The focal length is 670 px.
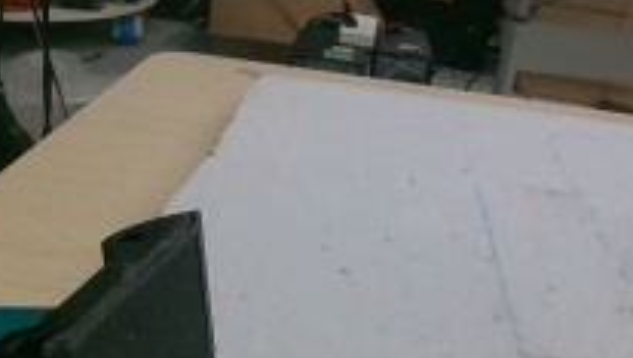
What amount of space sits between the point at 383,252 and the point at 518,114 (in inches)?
9.28

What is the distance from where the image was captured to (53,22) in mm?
2761

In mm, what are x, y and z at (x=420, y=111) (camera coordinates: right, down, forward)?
(73, -47, 460)

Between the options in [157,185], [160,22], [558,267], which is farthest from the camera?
[160,22]

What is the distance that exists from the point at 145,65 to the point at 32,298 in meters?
0.293

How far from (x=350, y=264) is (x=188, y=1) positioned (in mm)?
3031

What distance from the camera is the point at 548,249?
300mm

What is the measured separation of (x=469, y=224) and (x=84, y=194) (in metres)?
0.185

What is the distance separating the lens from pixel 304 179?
0.347m

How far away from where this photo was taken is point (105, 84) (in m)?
2.366

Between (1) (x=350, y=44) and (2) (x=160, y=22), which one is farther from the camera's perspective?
(2) (x=160, y=22)

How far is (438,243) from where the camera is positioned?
29.7 centimetres

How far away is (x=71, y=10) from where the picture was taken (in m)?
2.637

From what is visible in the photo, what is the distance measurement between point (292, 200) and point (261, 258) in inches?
2.15

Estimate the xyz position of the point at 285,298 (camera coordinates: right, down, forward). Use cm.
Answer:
(-1.1, 4.5, 25.3)

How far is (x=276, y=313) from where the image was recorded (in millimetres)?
243

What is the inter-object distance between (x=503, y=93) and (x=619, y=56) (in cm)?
36.3

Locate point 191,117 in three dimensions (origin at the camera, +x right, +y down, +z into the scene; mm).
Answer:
(-77, -38, 434)

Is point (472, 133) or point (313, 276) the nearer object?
point (313, 276)

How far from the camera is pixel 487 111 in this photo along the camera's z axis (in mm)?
474

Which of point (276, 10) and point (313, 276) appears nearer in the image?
point (313, 276)

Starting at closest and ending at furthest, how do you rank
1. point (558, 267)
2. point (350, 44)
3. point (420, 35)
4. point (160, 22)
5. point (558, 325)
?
point (558, 325), point (558, 267), point (350, 44), point (420, 35), point (160, 22)

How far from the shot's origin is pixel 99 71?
246.9 centimetres
